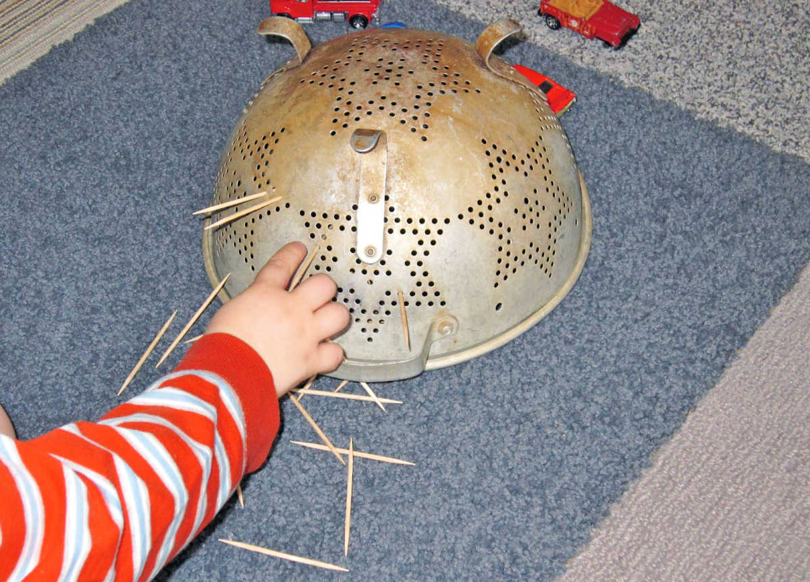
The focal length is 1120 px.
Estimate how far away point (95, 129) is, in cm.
70.4
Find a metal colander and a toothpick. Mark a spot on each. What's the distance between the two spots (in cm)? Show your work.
Metal colander: pixel (408, 193), depth ≈ 53.0 cm
Toothpick: pixel (283, 555), depth ≈ 56.3 cm
Difference in the image plane ≈ 18.9 cm
Depth difference = 56.3 - 53.0 = 3.3 cm
Distance = √(difference in the image plane² + depth difference²) = √(18.9² + 3.3²) = 19.2 cm
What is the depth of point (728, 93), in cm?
72.8
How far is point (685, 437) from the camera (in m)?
0.599
